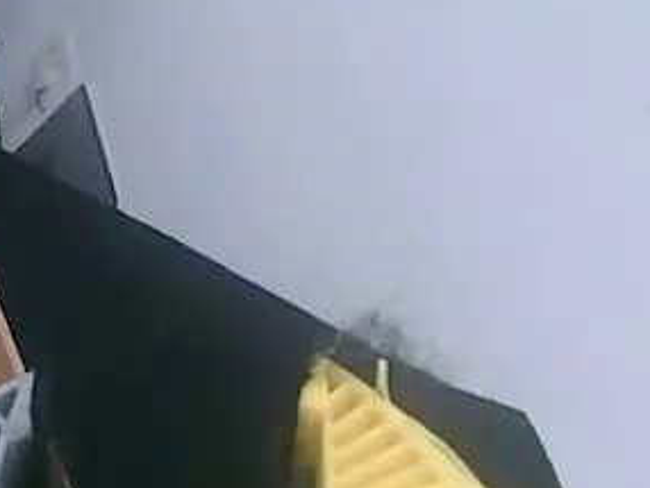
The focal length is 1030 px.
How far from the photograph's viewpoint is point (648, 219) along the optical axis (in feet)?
2.615

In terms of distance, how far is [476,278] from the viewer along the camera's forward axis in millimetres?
887

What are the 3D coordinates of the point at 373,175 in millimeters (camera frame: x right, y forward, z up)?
(46, 998, 65)

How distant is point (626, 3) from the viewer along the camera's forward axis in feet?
2.806

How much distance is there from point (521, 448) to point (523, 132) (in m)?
0.268

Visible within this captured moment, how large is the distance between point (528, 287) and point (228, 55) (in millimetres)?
521

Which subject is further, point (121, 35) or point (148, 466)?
point (121, 35)

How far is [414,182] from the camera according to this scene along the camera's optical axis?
961 mm

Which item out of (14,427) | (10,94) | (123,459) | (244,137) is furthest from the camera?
(10,94)

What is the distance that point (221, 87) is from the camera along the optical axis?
1205 mm

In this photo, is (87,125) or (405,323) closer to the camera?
(405,323)

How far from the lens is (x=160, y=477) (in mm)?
431

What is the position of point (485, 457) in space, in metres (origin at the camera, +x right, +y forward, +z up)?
(0.104, 0.714, -0.142)

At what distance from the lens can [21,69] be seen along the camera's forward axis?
5.250ft

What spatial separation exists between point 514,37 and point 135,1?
65.7 cm

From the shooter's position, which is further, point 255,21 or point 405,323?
point 255,21

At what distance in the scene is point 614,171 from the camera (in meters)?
0.827

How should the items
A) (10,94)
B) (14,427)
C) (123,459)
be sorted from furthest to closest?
(10,94)
(123,459)
(14,427)

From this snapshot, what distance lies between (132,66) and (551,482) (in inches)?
32.38

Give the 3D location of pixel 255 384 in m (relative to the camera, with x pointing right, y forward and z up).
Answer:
(-0.037, 0.556, -0.076)

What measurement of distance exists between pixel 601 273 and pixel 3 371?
0.587m

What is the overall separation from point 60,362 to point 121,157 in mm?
916

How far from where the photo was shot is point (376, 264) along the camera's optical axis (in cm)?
96.5
